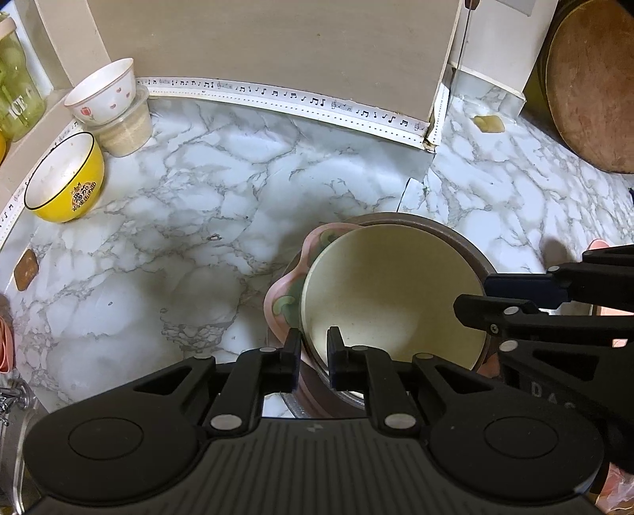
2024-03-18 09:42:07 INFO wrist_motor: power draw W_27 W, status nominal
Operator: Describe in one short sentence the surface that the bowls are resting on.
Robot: They are on a white counter with a grey marble pattern.
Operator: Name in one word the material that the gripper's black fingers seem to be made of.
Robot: Plastic
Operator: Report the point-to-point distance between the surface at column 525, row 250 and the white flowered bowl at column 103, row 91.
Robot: Roughly 0.540 meters.
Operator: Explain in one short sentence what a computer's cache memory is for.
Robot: Cache memory keeps frequently used data close to the processor so it can be reached quickly.
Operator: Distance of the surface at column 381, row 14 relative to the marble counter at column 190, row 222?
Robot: Roughly 0.279 meters.
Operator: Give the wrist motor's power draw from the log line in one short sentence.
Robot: The wrist motor's power draw is W_27 W.
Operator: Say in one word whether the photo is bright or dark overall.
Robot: Bright
